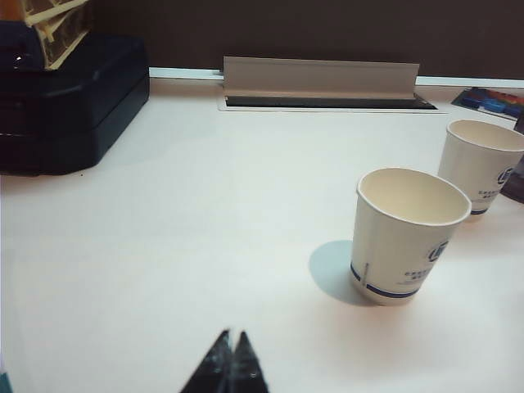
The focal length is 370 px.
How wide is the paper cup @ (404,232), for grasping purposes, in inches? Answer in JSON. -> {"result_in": 2.6}
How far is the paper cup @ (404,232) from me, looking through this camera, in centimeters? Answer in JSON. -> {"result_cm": 23.4}
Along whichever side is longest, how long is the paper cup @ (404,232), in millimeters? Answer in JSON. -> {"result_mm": 102}
